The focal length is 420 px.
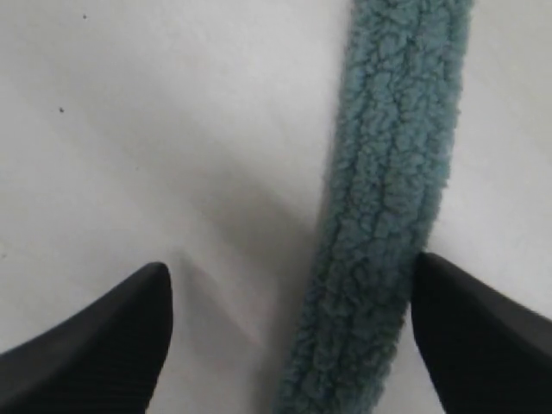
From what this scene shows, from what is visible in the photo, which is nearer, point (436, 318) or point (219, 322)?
point (436, 318)

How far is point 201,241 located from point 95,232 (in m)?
0.04

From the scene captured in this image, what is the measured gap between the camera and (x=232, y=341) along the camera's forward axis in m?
0.16

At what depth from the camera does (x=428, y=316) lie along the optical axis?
0.11 meters

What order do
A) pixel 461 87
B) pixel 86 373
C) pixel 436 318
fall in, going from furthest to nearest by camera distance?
pixel 461 87, pixel 436 318, pixel 86 373

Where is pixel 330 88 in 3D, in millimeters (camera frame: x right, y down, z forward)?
(19, -35, 145)

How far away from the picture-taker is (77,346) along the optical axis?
2.88 inches

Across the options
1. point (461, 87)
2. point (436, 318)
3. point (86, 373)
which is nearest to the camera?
point (86, 373)

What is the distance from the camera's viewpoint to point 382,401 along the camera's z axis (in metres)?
0.16

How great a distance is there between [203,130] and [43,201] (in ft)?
0.20

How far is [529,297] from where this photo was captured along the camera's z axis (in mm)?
154

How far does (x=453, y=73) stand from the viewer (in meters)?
0.14

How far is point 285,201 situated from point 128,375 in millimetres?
79

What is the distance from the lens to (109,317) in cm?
8.4

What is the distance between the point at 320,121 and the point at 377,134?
2.0 cm

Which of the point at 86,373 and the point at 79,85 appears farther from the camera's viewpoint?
the point at 79,85

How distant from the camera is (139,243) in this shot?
0.15 metres

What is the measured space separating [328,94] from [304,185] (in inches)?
1.29

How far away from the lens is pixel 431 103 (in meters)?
0.14

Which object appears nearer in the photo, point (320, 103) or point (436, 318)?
point (436, 318)

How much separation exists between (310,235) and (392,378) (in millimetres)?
61

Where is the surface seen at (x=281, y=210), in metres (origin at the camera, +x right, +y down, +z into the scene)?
(0.002, 0.007, 0.153)

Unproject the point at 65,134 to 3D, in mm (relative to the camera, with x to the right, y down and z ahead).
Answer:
(-72, -19, 147)
